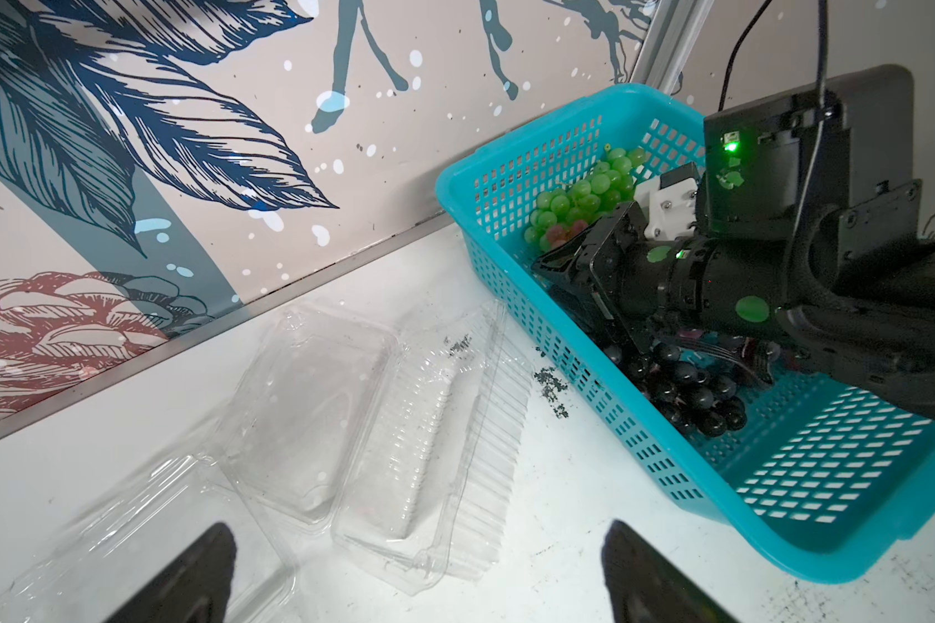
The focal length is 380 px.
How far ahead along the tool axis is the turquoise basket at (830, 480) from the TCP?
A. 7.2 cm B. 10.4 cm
B. 10.4 cm
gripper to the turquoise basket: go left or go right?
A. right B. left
A. right
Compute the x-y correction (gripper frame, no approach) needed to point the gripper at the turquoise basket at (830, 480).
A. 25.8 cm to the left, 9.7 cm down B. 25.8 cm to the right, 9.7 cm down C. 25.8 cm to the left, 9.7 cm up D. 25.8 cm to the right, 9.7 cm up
B. 25.8 cm to the right, 9.7 cm down
